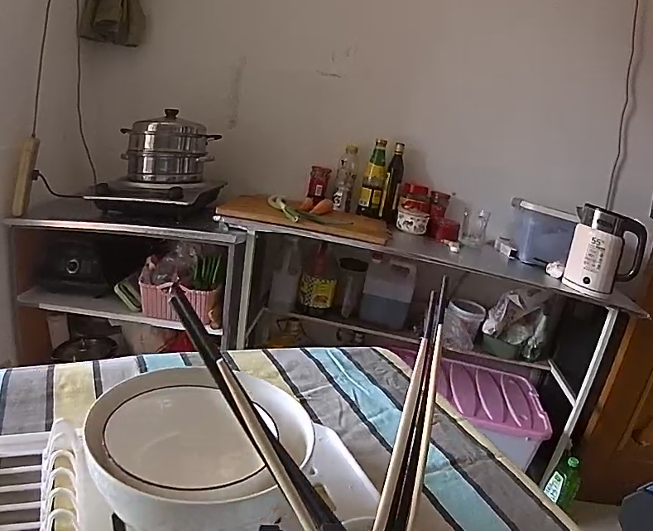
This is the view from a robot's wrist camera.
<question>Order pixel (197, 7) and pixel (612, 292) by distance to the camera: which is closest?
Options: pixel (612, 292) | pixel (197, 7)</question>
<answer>pixel (612, 292)</answer>
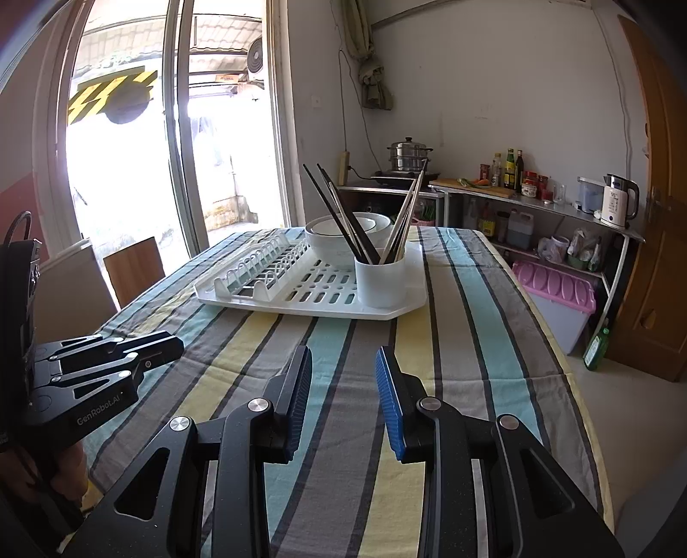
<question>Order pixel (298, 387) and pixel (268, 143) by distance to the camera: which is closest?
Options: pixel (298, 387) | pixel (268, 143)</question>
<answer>pixel (298, 387)</answer>
